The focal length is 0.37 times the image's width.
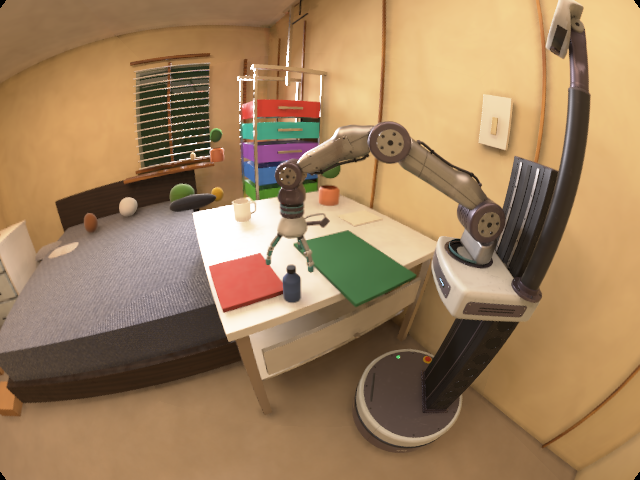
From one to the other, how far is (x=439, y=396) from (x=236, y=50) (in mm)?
3534

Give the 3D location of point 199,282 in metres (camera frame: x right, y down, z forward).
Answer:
(-0.639, 0.225, 1.138)

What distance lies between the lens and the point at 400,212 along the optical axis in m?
1.337

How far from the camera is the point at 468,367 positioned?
59.5 cm

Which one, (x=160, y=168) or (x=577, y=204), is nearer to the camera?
(x=577, y=204)

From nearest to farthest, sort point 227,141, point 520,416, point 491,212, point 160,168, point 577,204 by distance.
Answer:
point 491,212
point 577,204
point 520,416
point 160,168
point 227,141

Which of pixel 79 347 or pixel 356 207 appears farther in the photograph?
pixel 356 207

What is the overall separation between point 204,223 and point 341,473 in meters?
1.452

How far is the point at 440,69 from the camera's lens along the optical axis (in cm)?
84.1

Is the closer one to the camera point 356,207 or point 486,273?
point 486,273

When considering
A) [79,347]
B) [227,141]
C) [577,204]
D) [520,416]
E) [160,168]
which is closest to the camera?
[577,204]

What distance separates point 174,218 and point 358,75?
6.249 feet

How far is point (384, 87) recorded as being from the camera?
1167 mm

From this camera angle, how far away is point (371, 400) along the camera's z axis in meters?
0.841

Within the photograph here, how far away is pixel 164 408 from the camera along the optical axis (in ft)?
2.816

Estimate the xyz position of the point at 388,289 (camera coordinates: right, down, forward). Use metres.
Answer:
(0.232, 0.168, 0.772)

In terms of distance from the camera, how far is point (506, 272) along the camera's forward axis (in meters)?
0.462

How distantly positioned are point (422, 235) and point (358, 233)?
35.5 cm

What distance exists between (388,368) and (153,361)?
1.185 metres

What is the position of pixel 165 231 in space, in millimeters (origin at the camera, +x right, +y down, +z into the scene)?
(-1251, -69, 1648)

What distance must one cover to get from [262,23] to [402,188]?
8.807ft

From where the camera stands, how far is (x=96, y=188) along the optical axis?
5.742ft

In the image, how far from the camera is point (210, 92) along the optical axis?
2.217 m
